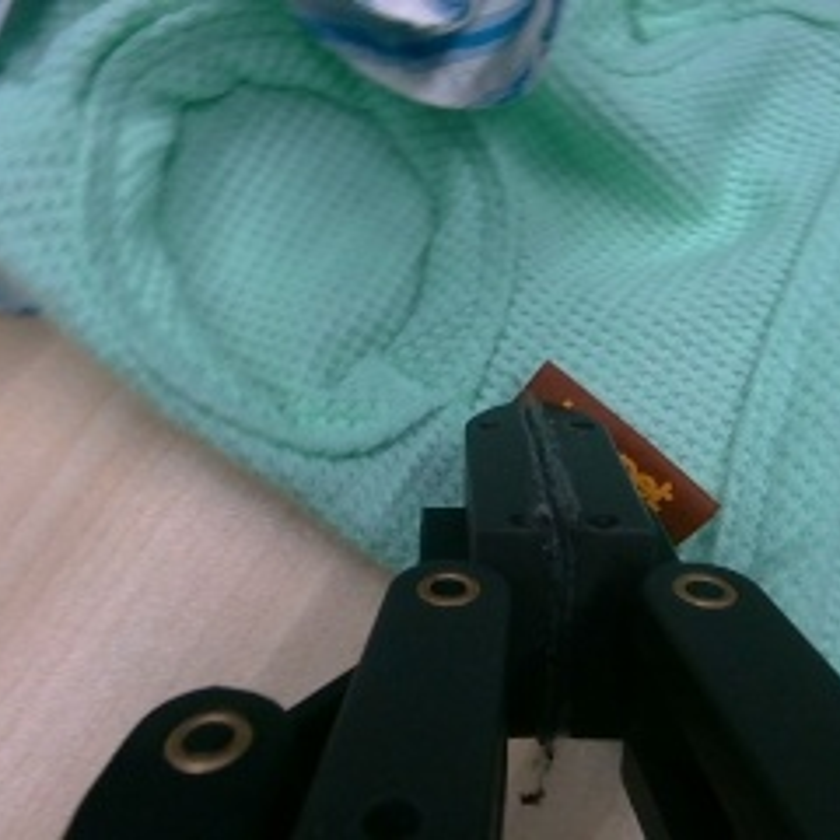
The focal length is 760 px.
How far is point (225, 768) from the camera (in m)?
0.054
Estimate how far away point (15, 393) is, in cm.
12.2
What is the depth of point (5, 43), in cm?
11.3
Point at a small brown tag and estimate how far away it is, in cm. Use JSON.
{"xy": [677, 498], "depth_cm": 9.3}
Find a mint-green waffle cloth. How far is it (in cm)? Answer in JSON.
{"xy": [323, 253], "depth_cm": 12.4}
